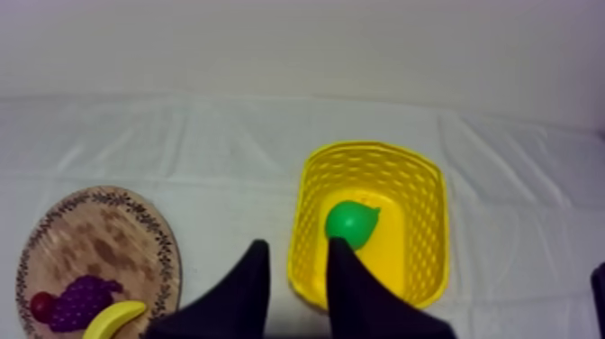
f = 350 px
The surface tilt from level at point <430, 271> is 80 deg.
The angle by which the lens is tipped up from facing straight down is 31 deg.
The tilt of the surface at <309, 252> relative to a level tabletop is 70 deg.
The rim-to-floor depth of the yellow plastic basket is 10.3 cm.
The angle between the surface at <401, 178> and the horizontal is 81 deg.
